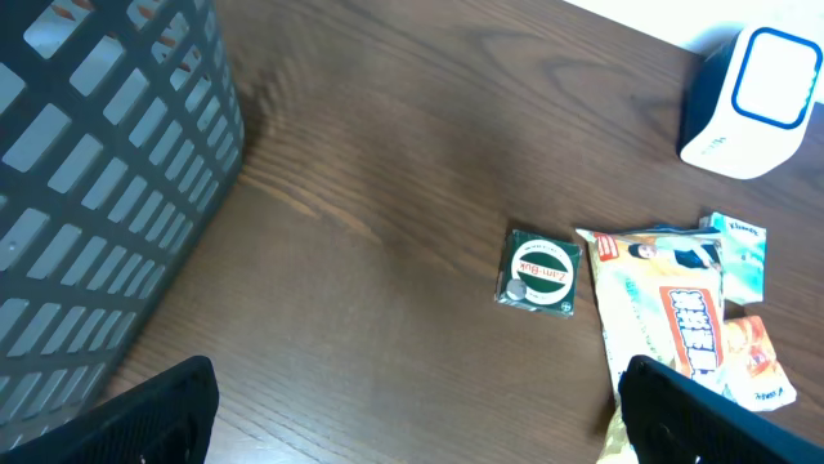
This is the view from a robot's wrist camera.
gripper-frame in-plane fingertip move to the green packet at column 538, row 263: right 0.106 metres, down 0.109 metres
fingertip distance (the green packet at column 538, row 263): 0.284 metres
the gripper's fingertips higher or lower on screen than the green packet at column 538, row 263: lower
